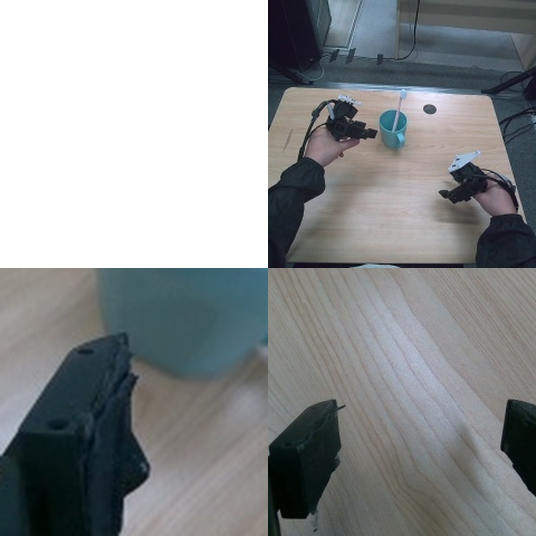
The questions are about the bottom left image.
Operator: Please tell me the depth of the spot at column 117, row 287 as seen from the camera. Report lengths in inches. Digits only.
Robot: 7.7
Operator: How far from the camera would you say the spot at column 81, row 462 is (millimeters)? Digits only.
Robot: 77
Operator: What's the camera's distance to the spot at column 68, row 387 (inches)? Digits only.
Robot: 3.5
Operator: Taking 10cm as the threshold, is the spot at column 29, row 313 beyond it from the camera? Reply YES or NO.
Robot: YES.
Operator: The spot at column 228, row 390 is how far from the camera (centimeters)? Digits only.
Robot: 23.8
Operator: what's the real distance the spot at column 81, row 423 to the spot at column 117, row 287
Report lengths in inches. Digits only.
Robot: 4.9
